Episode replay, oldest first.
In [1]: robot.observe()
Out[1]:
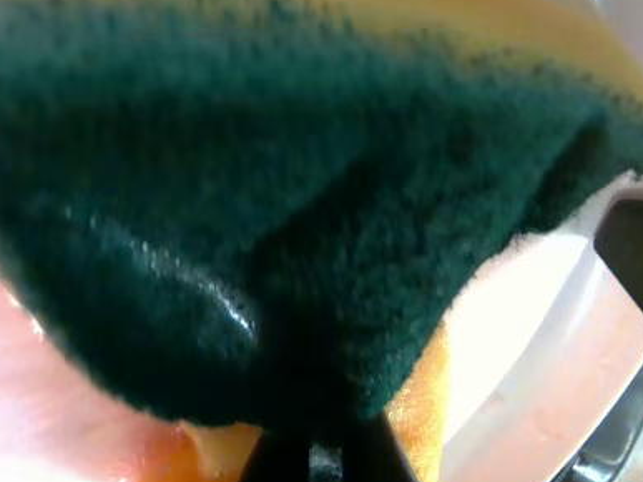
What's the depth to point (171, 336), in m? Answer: 0.088 m
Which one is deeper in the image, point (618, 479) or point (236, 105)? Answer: point (618, 479)
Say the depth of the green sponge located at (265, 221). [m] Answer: 0.084 m
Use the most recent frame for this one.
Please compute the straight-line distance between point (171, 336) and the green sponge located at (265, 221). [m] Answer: 0.024 m
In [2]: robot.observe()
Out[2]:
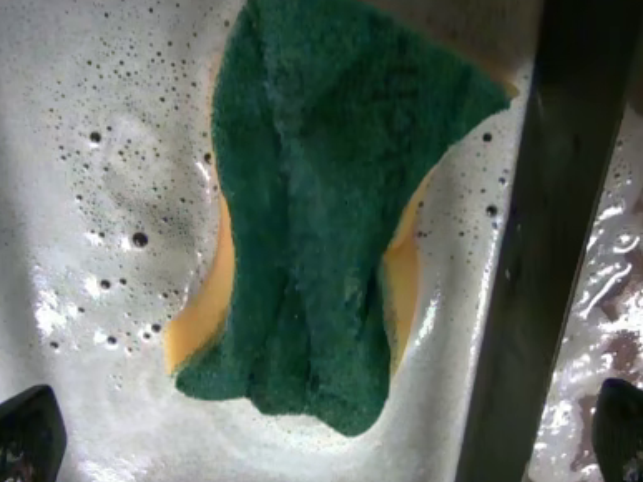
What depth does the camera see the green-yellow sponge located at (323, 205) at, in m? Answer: 0.133 m
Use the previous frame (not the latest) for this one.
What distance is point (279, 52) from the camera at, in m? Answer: 0.074 m
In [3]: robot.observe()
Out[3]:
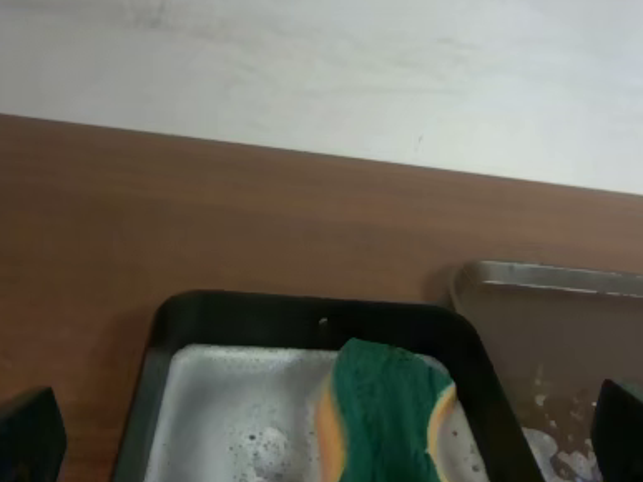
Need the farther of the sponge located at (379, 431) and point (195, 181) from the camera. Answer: point (195, 181)
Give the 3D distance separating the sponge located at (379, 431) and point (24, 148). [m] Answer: 0.456 m
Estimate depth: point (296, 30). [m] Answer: 0.552 m
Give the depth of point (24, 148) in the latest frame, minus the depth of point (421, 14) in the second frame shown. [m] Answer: 0.390 m
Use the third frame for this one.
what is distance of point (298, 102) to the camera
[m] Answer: 0.593 m
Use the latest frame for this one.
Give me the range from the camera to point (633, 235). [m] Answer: 0.556 m
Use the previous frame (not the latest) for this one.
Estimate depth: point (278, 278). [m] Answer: 0.145 m
